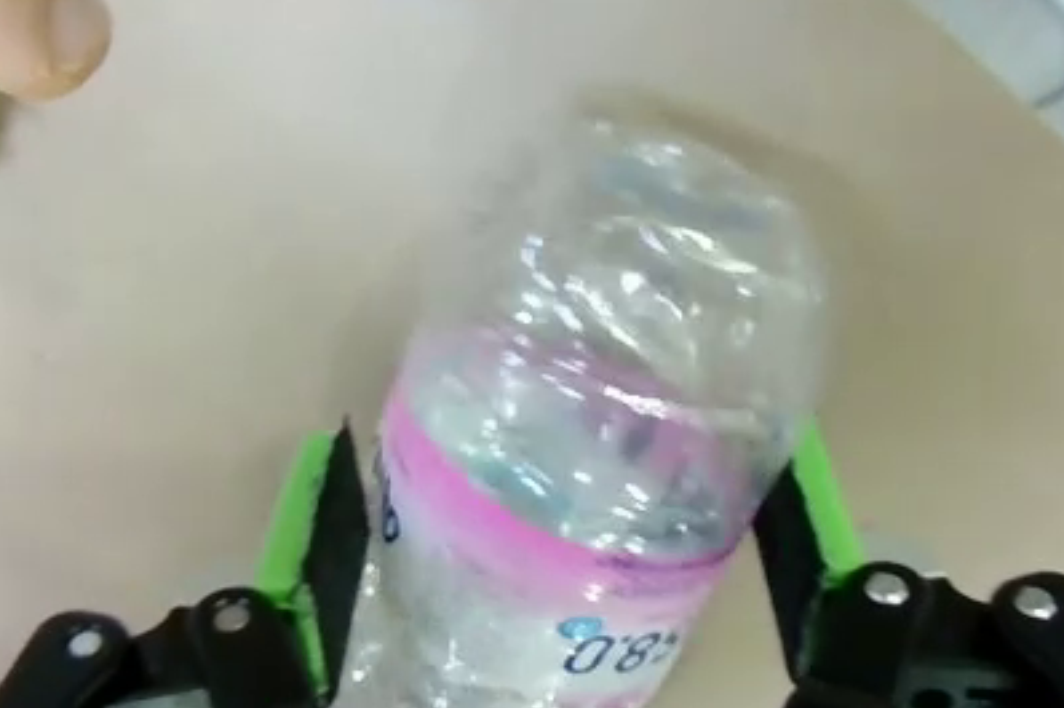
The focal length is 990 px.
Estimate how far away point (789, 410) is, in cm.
13.2
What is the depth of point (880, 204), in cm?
15.0
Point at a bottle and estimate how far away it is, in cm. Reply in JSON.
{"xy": [602, 402], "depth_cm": 12.4}
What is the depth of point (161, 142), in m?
0.160
